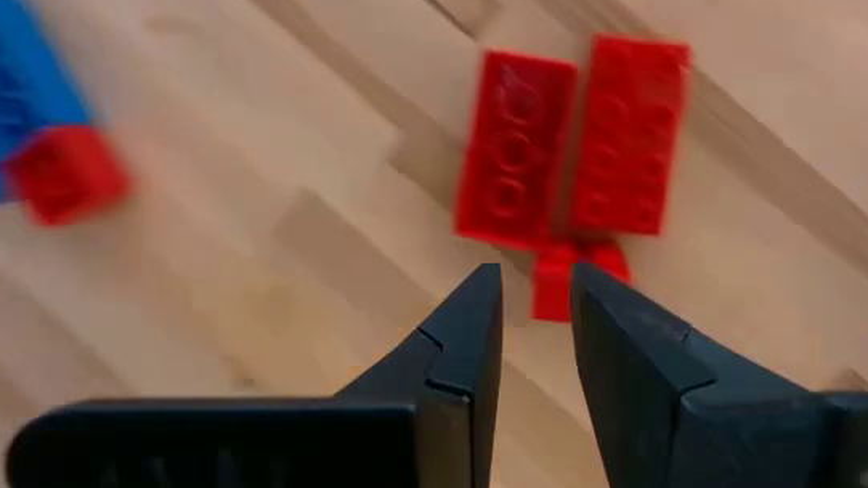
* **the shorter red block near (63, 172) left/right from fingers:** left: 18.1 cm
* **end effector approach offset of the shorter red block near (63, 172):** 9.7 cm
